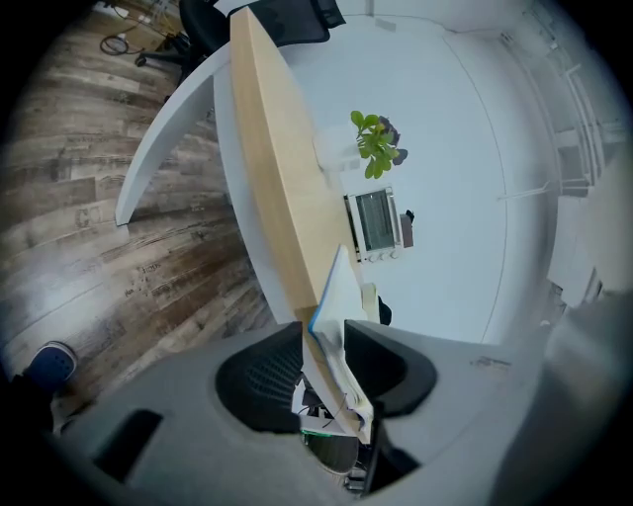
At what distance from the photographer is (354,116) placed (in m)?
0.195

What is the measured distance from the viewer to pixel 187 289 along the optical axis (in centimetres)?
56.6

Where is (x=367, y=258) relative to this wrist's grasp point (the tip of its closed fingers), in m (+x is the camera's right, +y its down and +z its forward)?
(0.260, -0.010, 0.711)

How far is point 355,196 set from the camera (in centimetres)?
74.0

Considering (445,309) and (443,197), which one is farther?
(445,309)

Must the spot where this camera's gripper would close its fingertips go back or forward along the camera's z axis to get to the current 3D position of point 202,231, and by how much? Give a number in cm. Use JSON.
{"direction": "forward", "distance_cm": 59.3}

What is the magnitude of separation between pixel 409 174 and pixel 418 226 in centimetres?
36.6

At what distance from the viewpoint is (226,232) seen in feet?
2.877

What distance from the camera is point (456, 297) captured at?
1.018 m

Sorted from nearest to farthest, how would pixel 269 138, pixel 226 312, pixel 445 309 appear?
pixel 269 138
pixel 226 312
pixel 445 309

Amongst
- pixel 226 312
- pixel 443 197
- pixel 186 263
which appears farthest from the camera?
pixel 443 197

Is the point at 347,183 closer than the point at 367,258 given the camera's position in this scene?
No

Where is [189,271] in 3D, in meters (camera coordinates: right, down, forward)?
(-0.643, 0.102, 0.595)

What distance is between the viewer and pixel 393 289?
111.4 cm

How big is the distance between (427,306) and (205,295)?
162.7 cm

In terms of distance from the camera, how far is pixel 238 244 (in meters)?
0.975

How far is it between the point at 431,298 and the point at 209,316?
1597mm

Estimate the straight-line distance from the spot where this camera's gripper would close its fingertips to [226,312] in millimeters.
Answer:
915

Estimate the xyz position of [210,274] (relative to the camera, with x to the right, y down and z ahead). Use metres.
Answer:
(-0.608, 0.131, 0.715)

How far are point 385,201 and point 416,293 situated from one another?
2.775ft

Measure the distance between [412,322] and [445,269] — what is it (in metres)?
0.571

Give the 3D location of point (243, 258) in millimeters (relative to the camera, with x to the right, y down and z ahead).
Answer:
(-546, 56, 1003)

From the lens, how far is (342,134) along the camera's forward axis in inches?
7.33

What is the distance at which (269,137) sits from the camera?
3.85 inches

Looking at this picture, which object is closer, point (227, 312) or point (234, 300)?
point (227, 312)

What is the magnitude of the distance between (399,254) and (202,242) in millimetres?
1088

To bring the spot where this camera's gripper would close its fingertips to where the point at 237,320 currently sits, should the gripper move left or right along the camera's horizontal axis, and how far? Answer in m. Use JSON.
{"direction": "left", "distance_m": 0.529}
